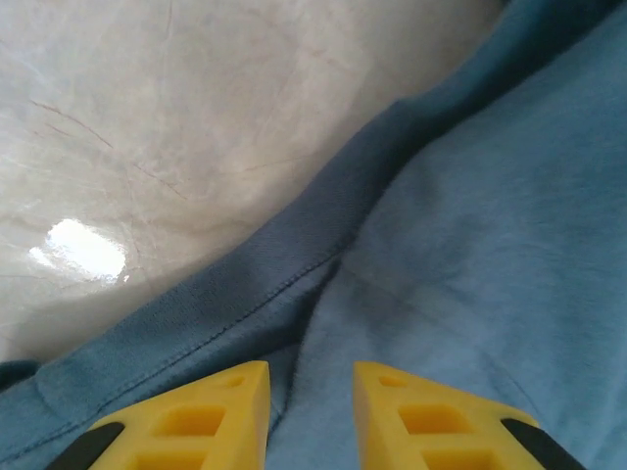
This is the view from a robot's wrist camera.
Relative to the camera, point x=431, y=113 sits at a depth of eight centimetres.
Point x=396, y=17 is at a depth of eight centimetres.
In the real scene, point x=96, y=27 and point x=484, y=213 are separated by nine centimetres, point to point.
